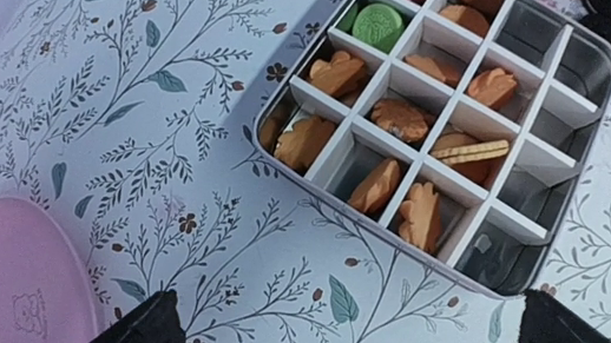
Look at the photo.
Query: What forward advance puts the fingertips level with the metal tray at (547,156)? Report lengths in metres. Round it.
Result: 0.12m along the approach axis.
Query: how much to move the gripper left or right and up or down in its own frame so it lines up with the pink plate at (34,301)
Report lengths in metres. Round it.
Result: It's 0.26m to the left and 0.15m down.
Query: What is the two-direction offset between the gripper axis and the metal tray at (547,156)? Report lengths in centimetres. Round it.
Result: Move 12cm to the right and 3cm down.
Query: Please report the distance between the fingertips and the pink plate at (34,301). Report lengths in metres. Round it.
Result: I estimate 0.31m.
